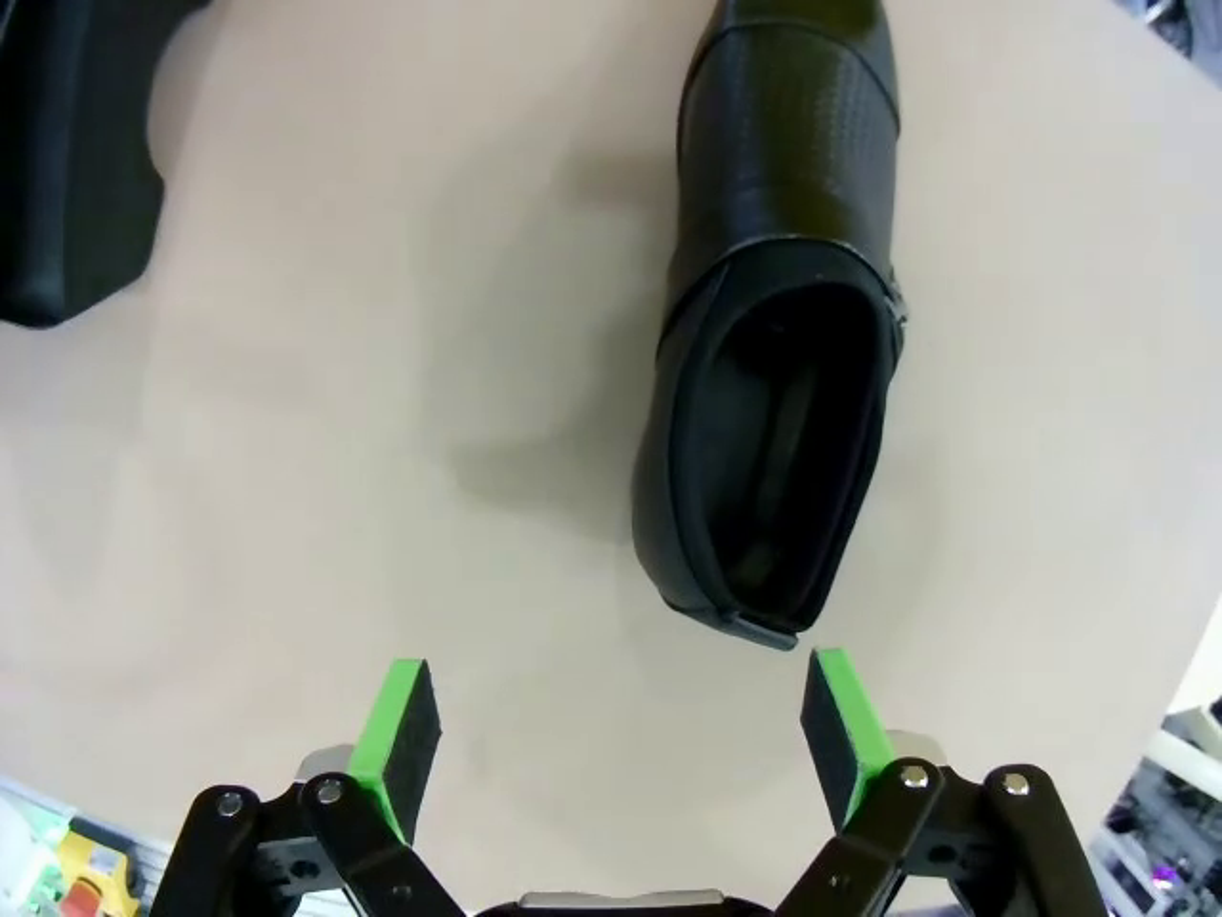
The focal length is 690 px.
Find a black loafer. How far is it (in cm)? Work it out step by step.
Position in the image: (753, 142)
Edge pixels: (668, 304), (901, 333)
Span in the image = √((901 - 668)² + (333 - 304)²) = 235 px
Actual span ≈ 7.0 cm
Depth = focal length × actual span / span in the image = 690 × 7.0 / 235 = 20.6 cm
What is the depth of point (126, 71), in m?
0.177
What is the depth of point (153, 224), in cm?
23.3
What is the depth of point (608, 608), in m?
0.303
